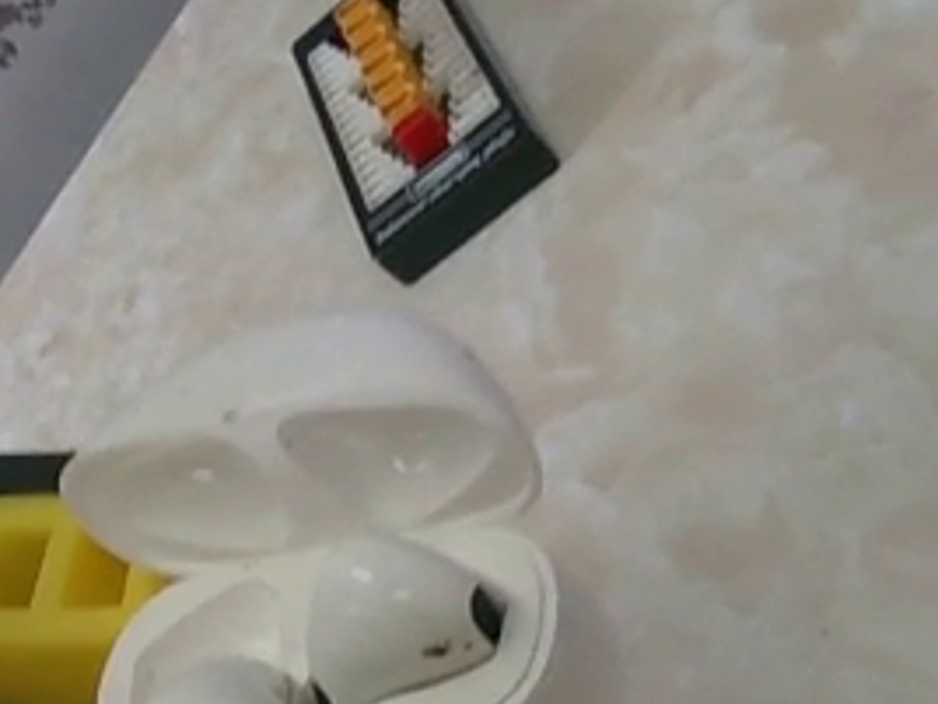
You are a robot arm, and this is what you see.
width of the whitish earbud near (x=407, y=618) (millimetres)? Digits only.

15

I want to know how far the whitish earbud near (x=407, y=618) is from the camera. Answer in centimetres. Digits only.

10.9

